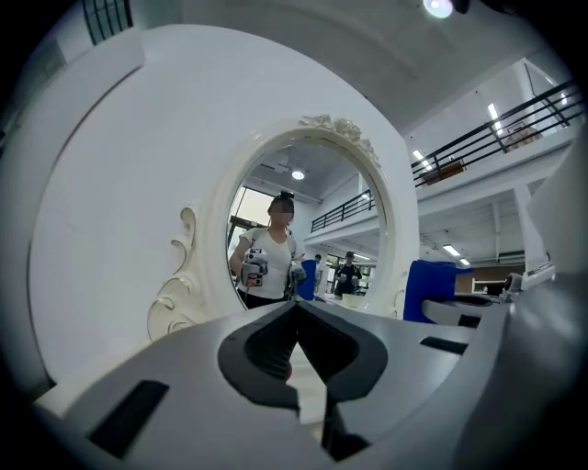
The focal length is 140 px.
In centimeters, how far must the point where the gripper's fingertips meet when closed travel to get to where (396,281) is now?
38.9

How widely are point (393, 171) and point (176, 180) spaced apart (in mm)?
731

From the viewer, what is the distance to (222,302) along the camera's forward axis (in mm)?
210

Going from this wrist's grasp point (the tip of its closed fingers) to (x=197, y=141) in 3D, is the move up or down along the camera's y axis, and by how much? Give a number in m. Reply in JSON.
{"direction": "up", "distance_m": 0.258}

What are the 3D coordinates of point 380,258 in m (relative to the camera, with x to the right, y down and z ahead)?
(0.267, 0.081, 0.393)

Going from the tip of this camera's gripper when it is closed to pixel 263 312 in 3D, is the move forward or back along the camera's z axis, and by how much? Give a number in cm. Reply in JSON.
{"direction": "back", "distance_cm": 2.3}

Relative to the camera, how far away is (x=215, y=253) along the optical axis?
22.0 cm

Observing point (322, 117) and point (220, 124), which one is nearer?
point (220, 124)

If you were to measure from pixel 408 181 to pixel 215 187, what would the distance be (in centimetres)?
79.7

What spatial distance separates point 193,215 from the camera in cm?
21.4

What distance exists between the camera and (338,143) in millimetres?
392

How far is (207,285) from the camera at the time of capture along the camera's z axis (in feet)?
0.679

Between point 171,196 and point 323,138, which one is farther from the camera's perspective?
point 323,138

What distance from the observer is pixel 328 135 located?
1.202 feet

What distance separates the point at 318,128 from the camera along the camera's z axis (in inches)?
13.41

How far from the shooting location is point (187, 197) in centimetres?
22.3

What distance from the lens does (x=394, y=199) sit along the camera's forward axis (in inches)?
15.59

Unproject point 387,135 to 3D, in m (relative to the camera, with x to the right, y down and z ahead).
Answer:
(0.487, -0.522, 0.569)

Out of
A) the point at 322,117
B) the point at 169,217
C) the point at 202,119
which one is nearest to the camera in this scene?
the point at 169,217

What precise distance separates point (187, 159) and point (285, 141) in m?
0.241

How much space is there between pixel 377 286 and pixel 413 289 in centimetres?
24.2

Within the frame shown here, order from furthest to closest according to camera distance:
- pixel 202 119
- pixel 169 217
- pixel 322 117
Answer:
pixel 322 117
pixel 202 119
pixel 169 217

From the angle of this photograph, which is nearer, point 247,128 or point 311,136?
point 247,128

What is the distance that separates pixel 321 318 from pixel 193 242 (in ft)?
0.786

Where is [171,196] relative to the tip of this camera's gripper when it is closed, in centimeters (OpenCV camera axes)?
(-25.1, -12.4, 10.2)

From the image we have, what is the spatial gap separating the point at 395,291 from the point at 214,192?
1.740ft

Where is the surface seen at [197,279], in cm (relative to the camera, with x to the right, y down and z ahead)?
(-17.2, 8.2, 20.5)
